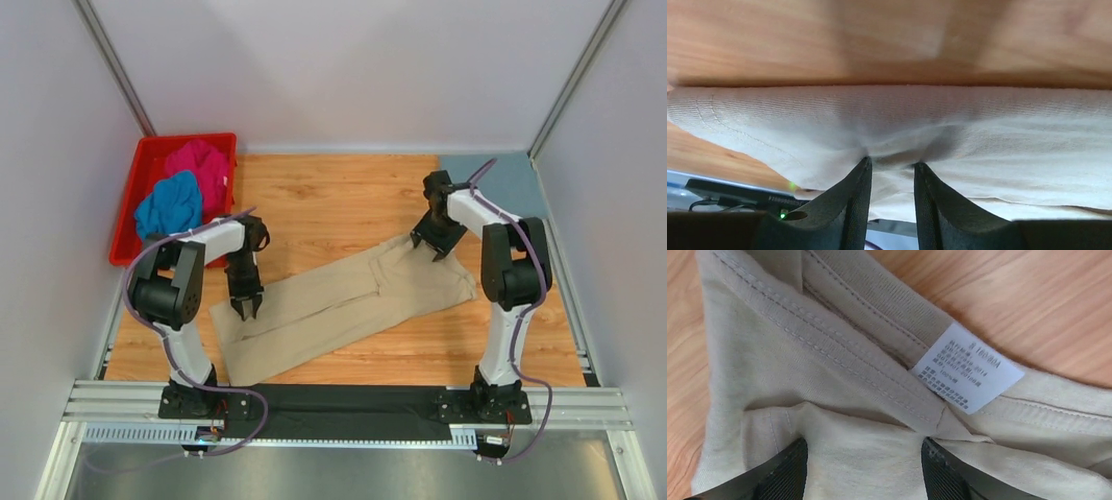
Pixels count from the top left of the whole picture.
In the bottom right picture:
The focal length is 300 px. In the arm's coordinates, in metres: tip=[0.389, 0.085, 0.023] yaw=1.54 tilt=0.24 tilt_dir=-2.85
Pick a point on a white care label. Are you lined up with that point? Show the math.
White care label: pixel (968, 370)
Spot straight below the gripper: (864, 448)
Error right in the picture ≈ 0.042 m
Error up in the picture ≈ 0.046 m
Picture right, in the arm's axes = (cos(yaw), sin(yaw)) = (cos(1.54), sin(1.54)) = (0.031, 1.000)
Picture up, in the arm's axes = (-sin(yaw), cos(yaw)) = (-1.000, 0.031)
Move = error right · picture right + error up · picture up = 0.042 · (0.031, 1.000) + 0.046 · (-1.000, 0.031) = (-0.045, 0.043) m
Target = tip + move = (0.389, 0.085) + (-0.045, 0.043) = (0.344, 0.128) m
Distance to move = √((-0.045)² + 0.043²) = 0.062 m
Lined up (within 0.02 m)? 0.062 ≥ 0.02, so no
